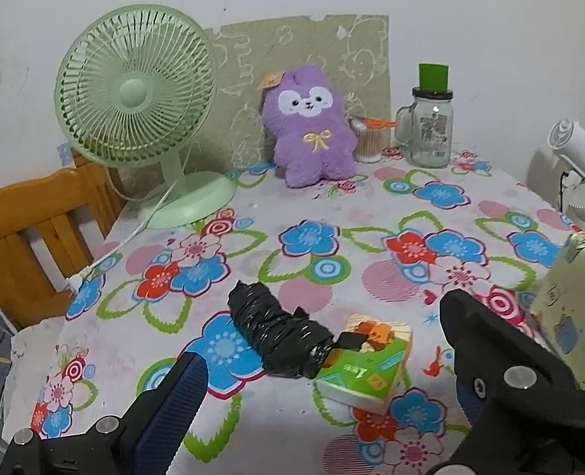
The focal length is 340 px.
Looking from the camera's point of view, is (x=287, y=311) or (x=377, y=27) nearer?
(x=287, y=311)

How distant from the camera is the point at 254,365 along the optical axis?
0.854 ft

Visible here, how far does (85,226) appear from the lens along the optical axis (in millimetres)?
630

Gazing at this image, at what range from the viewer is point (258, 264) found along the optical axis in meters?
0.377

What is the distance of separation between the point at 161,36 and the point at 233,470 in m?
0.433

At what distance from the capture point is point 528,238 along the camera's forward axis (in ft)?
1.145

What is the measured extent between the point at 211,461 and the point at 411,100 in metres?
0.687

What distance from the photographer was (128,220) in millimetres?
531

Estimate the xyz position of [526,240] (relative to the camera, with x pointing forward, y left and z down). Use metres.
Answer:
(0.343, -0.290, -0.001)

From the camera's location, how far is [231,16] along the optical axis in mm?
493

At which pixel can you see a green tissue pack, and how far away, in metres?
(364, 365), 0.217 metres

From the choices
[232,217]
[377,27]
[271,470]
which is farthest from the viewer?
[377,27]

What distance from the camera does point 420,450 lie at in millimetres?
176

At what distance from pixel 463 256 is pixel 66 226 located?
0.721 m

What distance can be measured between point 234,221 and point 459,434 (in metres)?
0.380

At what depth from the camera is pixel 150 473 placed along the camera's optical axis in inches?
2.66

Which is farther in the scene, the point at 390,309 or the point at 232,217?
the point at 232,217

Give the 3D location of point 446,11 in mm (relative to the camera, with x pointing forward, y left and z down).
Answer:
(519, -295, -475)
